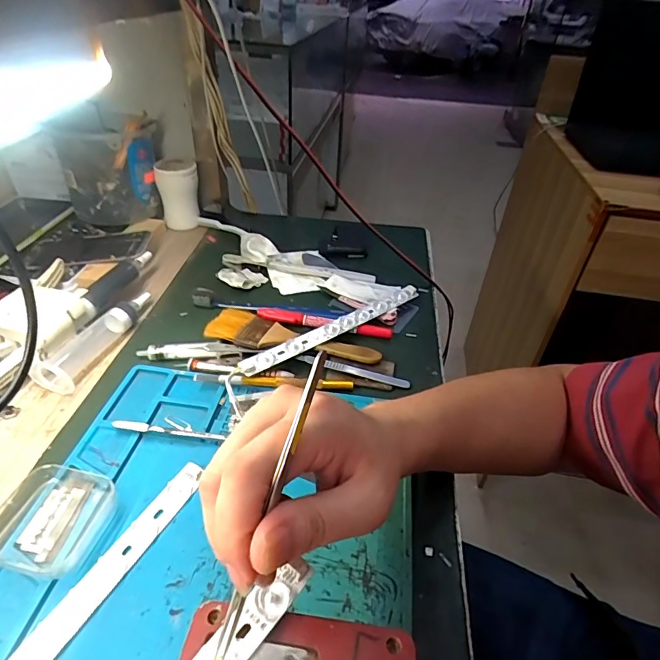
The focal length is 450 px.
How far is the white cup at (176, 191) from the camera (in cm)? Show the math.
Edge pixels: (175, 160), (178, 231)
Actual span ~ 9.7 cm
Span in pixels = sqrt((178 - 175)**2 + (231 - 160)**2) = 71 px
Distance from the camera = focal length * actual span / span in pixels = 450 * 9.7 / 71 = 61.5 cm
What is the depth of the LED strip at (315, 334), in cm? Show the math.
Edge pixels: (234, 374), (416, 292)
Actual span ~ 19.7 cm
Span in pixels = sqrt((416 - 234)**2 + (374 - 292)**2) = 200 px
Distance from the camera = focal length * actual span / span in pixels = 450 * 19.7 / 200 = 44.3 cm
